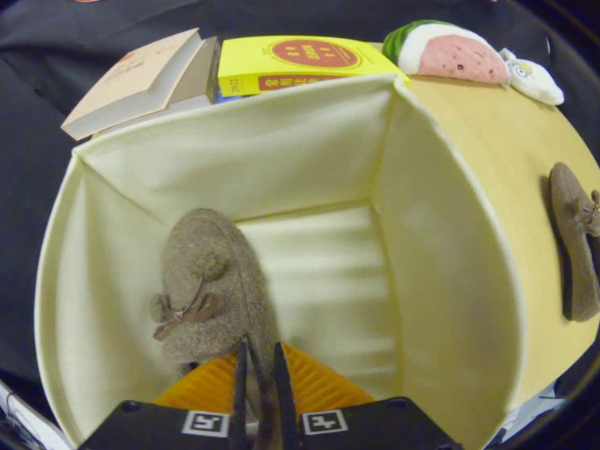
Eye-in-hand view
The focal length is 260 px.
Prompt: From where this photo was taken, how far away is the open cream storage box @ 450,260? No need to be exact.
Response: 4 in

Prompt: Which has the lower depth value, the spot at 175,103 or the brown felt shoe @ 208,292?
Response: the brown felt shoe @ 208,292

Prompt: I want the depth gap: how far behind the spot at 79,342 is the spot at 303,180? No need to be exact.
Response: 4 in

